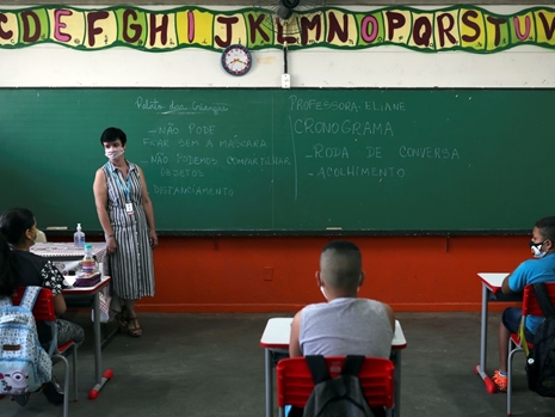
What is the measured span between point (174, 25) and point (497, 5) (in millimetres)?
2788

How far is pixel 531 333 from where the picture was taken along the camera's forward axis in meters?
3.00

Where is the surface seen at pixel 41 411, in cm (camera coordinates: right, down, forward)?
(-134, 115, 325)

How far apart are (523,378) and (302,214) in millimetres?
2203

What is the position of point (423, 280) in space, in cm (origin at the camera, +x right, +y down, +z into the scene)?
(132, 65, 506)

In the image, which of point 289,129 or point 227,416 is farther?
point 289,129

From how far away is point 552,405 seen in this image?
322cm

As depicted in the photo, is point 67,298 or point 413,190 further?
point 413,190

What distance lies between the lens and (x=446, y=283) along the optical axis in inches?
199

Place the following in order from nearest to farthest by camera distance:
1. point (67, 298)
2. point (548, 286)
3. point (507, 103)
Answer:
point (548, 286) → point (67, 298) → point (507, 103)

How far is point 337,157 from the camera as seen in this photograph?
4.94 m

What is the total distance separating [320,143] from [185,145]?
1175 millimetres

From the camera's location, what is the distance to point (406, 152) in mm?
4927

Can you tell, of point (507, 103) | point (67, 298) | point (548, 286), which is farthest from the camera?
point (507, 103)

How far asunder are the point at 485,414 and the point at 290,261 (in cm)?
230

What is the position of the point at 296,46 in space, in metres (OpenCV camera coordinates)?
(0.17, -1.41, 4.89)

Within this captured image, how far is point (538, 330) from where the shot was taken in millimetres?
2803

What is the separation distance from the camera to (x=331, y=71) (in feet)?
16.1

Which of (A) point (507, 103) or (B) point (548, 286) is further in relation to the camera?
(A) point (507, 103)

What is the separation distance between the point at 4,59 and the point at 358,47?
3.07m

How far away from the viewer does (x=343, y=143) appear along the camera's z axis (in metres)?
4.93

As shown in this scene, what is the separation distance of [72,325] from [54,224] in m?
1.94

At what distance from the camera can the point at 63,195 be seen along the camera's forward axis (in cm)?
498
